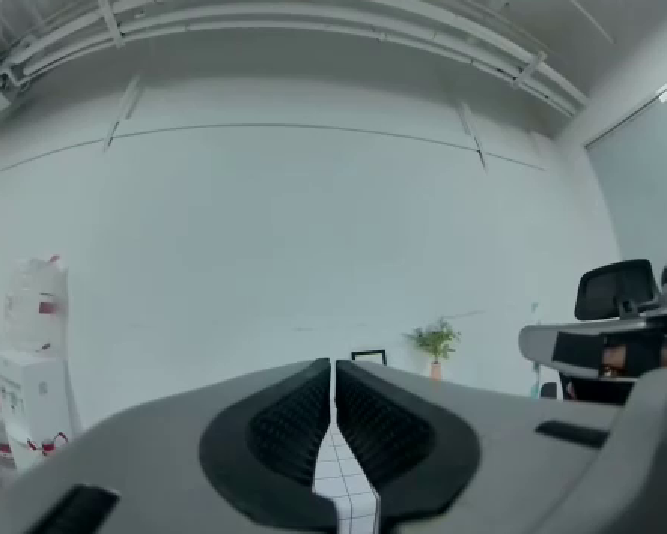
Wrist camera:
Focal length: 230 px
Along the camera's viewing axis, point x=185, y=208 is 1043 millimeters out.
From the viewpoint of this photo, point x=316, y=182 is 1176 millimeters away.
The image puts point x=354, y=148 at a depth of 1260 millimeters.
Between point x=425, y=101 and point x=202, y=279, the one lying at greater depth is point x=425, y=101.
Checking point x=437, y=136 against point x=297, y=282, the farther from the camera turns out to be point x=437, y=136.
